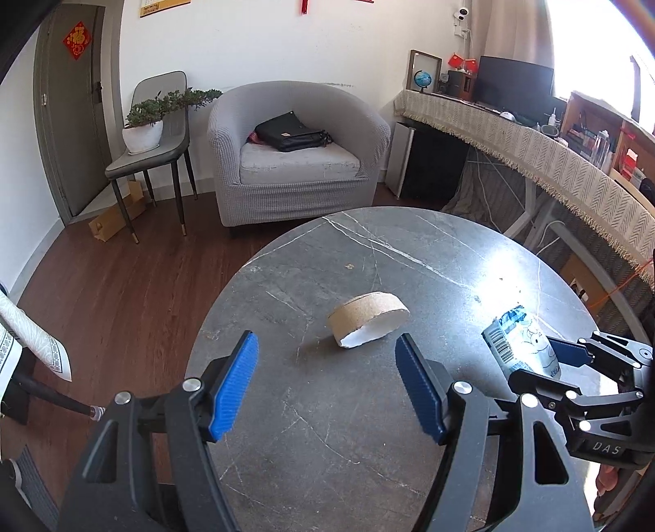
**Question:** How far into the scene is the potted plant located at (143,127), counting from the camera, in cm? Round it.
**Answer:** 77

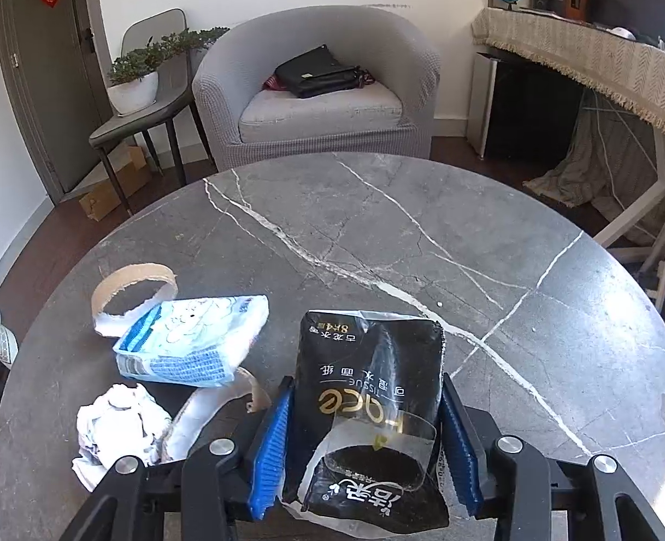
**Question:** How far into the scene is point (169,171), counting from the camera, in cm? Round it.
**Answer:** 158

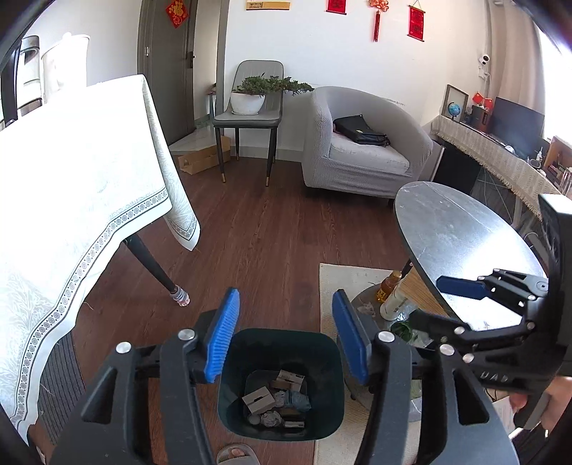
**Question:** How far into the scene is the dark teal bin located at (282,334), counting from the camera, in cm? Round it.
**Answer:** 41

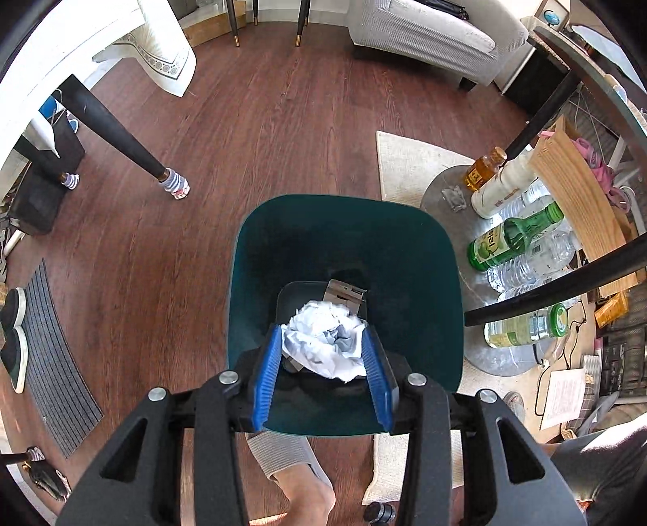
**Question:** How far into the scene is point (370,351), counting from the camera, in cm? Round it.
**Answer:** 10

